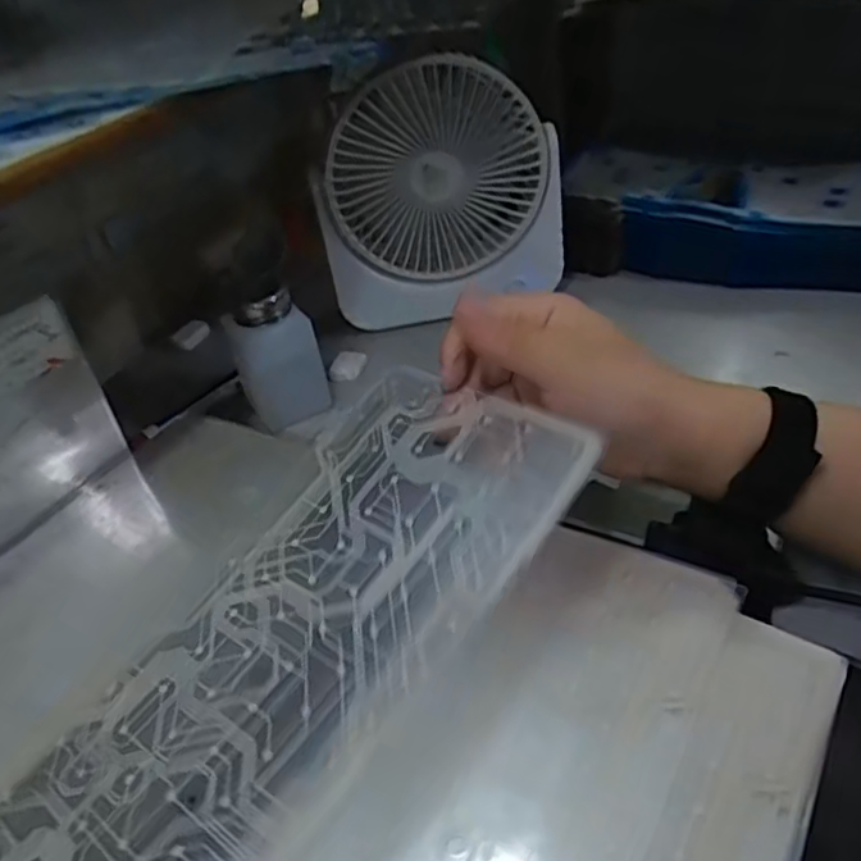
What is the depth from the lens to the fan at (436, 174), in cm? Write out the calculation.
Edges: (436, 54), (436, 321)
Actual span parallel to the image plane ≈ 20.6 cm
Apparent span = 321 − 54 = 267 px
Focal length ≈ 750 px
Distance = focal length × actual span ÷ apparent span = 750 × 20.6 ÷ 267 = 57.9 cm
